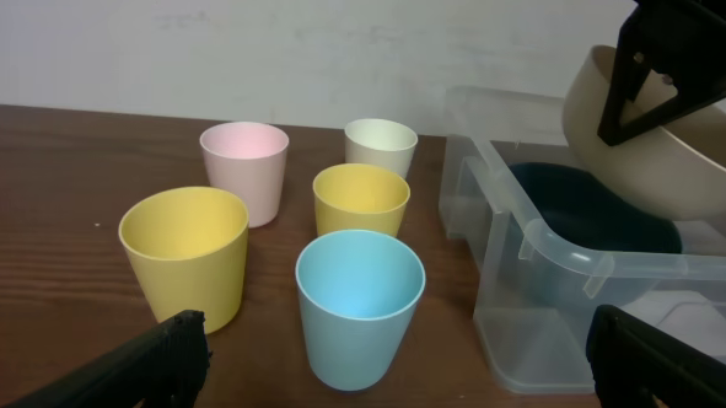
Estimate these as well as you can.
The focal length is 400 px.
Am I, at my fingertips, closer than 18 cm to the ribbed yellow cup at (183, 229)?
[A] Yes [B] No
B
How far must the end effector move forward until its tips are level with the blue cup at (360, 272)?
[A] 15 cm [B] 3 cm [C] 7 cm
A
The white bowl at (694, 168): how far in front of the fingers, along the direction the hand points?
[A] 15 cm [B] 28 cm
A
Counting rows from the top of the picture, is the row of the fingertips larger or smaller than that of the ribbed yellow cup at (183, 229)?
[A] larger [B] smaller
A
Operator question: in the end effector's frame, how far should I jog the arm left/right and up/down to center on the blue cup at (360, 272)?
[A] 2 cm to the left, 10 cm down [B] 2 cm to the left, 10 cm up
A
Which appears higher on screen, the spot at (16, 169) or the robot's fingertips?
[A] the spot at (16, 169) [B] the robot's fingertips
A
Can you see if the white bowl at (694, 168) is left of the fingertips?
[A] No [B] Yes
A
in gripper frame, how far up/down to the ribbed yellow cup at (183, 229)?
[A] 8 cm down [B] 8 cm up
A
